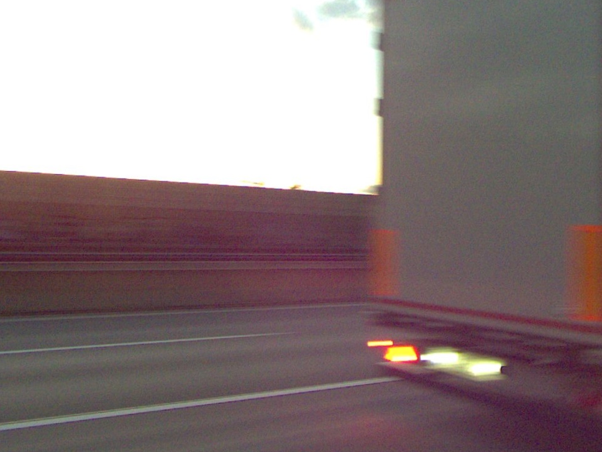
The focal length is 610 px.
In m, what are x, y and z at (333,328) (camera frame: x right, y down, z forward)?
(0.17, 0.52, 3.23)

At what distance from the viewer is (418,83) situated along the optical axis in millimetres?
2839

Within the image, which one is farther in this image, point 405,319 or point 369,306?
point 369,306

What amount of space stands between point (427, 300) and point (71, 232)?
33601 millimetres

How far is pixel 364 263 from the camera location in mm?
3148

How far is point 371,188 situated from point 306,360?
1035 millimetres

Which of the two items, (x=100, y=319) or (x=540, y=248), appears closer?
(x=540, y=248)

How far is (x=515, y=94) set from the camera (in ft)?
10.0

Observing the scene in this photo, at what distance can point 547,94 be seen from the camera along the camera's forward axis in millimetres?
3177

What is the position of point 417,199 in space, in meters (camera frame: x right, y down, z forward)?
(0.54, -0.12, 2.85)

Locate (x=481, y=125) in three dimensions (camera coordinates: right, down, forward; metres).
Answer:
(0.83, -0.44, 2.81)

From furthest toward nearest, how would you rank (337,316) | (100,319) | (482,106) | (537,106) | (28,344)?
(100,319) → (28,344) → (337,316) → (537,106) → (482,106)

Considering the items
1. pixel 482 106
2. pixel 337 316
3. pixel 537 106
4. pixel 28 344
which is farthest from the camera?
pixel 28 344

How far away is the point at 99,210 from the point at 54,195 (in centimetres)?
240

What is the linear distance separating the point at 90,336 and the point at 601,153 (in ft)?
27.4

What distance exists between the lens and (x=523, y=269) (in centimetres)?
305

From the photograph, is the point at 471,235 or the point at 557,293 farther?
the point at 557,293

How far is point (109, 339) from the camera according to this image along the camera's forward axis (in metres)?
9.35

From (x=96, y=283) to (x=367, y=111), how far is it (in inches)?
432

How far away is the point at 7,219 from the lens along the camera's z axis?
32.3 meters

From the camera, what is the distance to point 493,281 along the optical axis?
2978 millimetres

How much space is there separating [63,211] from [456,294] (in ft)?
110

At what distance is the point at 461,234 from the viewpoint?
2842mm
